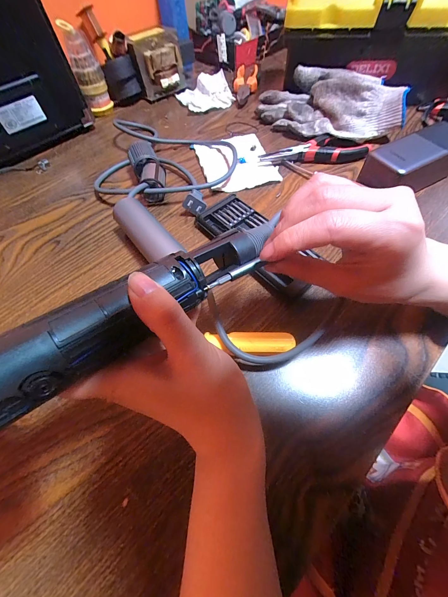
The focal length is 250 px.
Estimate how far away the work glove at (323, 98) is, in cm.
39.0
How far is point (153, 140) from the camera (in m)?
0.345
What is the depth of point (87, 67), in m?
0.388
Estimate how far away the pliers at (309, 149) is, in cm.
36.5
